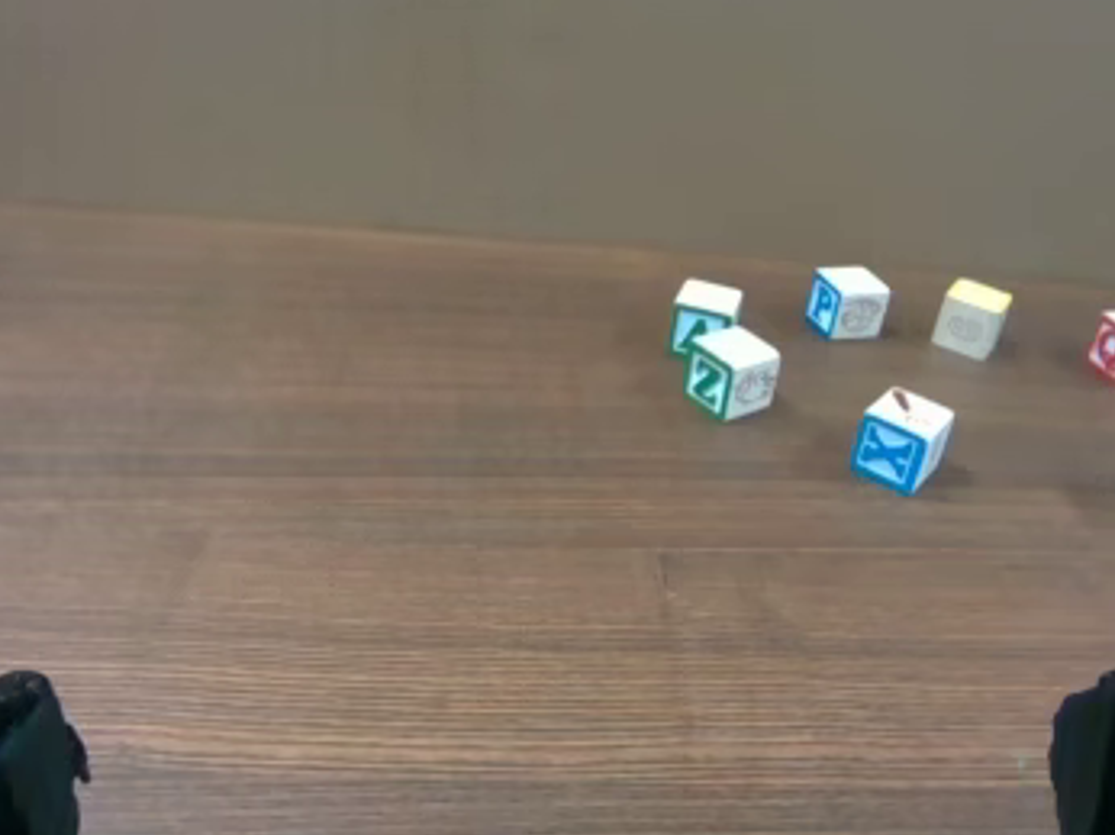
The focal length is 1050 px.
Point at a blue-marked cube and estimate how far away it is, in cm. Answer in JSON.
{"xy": [907, 430], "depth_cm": 43.0}
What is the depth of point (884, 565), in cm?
39.7
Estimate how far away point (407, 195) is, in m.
0.61
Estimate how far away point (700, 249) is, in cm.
63.6
